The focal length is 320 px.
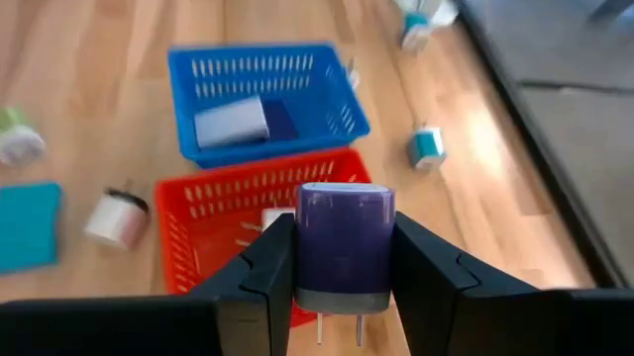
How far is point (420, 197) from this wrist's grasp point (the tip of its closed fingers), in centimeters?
23.8

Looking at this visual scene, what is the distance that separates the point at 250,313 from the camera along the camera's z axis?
5.4 cm

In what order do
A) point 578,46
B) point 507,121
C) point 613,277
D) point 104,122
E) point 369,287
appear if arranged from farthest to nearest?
1. point 578,46
2. point 507,121
3. point 613,277
4. point 104,122
5. point 369,287

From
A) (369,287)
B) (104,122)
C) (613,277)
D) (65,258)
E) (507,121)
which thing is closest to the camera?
(369,287)

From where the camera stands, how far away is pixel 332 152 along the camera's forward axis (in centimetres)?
25.8

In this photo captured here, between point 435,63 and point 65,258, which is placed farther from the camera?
point 435,63

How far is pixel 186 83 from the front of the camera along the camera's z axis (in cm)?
29.6

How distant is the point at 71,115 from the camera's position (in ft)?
0.940

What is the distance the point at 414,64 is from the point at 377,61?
0.173 ft

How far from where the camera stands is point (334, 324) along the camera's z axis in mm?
249

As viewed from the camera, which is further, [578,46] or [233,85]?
[578,46]

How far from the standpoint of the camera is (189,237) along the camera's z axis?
254mm

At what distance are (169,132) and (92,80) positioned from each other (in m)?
0.095

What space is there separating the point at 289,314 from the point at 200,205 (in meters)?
0.181

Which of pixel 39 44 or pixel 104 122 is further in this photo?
pixel 39 44

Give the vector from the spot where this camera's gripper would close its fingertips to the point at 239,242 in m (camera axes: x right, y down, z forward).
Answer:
(-0.072, 0.037, 0.153)

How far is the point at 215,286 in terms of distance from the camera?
0.201 feet

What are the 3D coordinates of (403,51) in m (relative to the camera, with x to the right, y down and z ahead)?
(0.119, -0.166, 0.433)

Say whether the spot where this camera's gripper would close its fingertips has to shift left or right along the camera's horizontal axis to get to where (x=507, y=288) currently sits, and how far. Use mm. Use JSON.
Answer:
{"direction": "right", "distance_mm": 25}

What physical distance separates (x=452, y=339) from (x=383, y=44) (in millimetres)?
428

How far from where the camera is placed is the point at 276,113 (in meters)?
0.334

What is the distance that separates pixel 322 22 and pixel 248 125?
22.6cm

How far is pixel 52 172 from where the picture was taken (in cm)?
25.9

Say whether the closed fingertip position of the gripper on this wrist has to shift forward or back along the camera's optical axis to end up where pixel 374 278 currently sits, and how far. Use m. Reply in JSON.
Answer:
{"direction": "back", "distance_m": 0.017}

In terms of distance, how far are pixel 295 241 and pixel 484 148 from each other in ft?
1.171

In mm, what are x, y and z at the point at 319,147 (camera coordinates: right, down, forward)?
(4, -23, 267)

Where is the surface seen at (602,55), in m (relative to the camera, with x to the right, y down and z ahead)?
(1.708, -0.708, 1.894)
